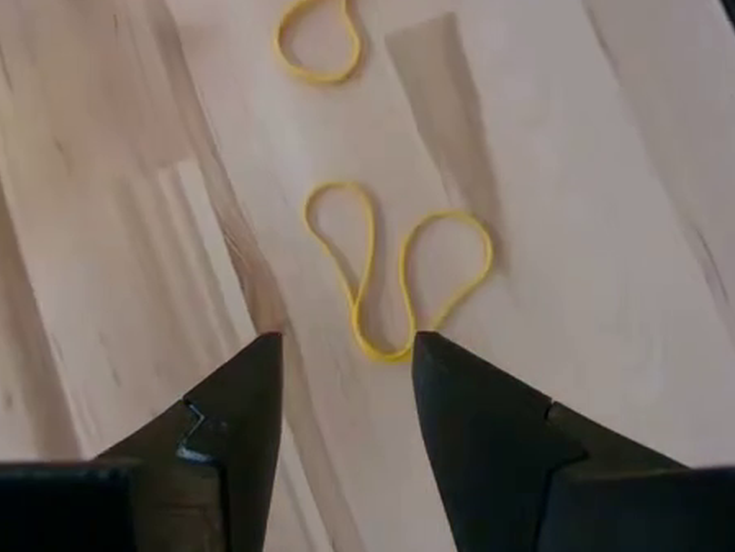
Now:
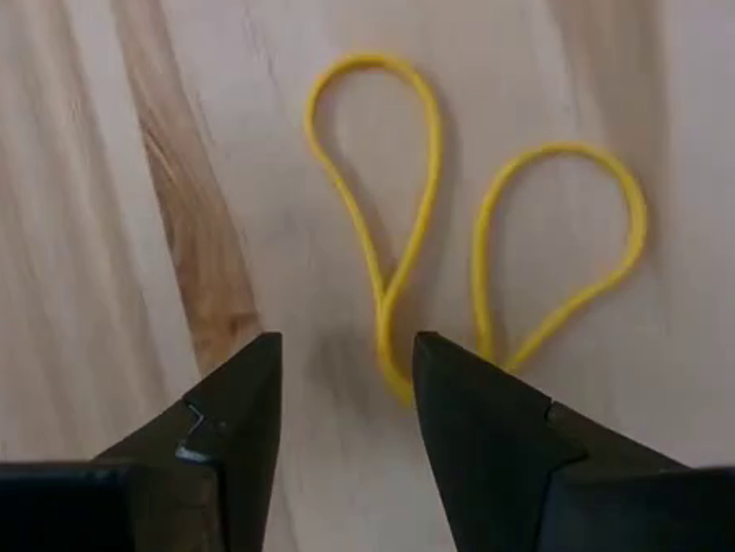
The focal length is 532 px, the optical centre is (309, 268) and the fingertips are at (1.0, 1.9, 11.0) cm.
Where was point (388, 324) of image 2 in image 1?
[358, 318]
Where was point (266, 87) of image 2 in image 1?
[281, 205]
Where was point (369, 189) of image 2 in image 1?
[340, 249]
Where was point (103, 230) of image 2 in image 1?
[209, 289]
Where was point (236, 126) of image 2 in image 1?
[268, 225]
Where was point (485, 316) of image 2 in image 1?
[409, 307]
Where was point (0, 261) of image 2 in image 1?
[158, 308]
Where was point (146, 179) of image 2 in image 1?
[228, 260]
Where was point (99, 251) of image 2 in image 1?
[207, 300]
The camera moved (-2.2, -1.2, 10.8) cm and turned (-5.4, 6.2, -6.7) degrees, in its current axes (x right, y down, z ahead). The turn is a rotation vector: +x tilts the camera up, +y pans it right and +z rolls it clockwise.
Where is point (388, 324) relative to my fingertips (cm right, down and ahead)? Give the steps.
Match in image 1: (358, 318)
Lens distortion: small
With the camera's turn undone = (358, 318) rotated by (5.4, -6.2, 6.7) degrees = (297, 270)
Shift in x = 297 − 388 = -91 px
Pixels from centre = 297 − 309 = -12 px
Depth = (focal length × move right − pixels from centre × move ahead) / shift = (532 × (-2.2) − (-12) × 10.8) / (-91) = (-1170.4 − (-129.6)) / (-91) = -1040.8 / (-91) = 11.4 cm
Right of the camera = (x − centre x) × depth / focal length = (388 − 309) × 11.4 / 532 = 1.7 cm
Down from the camera = (y − centre y) × depth / focal length = (324 − 268) × 11.4 / 532 = 1.2 cm
Offset = (right, down, depth) − fingertips = (1.7, 1.2, 11.4) − (1.0, 1.9, 11.0) = (0.7, -0.7, 0.4) cm
Would the fingertips close on that exact spot? maybe
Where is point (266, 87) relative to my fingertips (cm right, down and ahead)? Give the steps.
Match in image 1: (281, 205)
Lens distortion: small
With the camera's turn undone = (281, 205) rotated by (5.4, -6.2, 6.7) degrees = (233, 146)
Shift in y = 146 − 87 = 59 px
Pixels from centre = 146 − 268 = -122 px
Depth = (focal length × move down − pixels from centre × move ahead) / shift = (532 × (-1.2) − (-122) × 10.8) / 59 = (-638.4 − (-1317.6)) / 59 = 679.2 / 59 = 11.5 cm
Right of the camera = (x − centre x) × depth / focal length = (266 − 309) × 11.5 / 532 = -0.9 cm
Down from the camera = (y − centre y) × depth / focal length = (87 − 268) × 11.5 / 532 = -3.9 cm
Offset = (right, down, depth) − fingertips = (-0.9, -3.9, 11.5) − (1.0, 1.9, 11.0) = (-1.9, -5.8, 0.5) cm
Would the fingertips close on that exact spot? no
